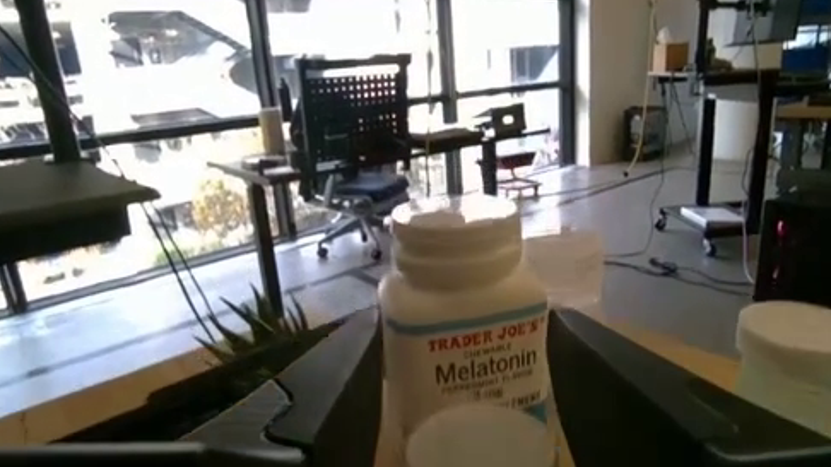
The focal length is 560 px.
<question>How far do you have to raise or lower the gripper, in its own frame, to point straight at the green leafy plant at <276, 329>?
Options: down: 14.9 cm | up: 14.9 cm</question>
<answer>down: 14.9 cm</answer>
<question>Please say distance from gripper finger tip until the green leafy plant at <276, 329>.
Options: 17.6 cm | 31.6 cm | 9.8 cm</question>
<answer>31.6 cm</answer>
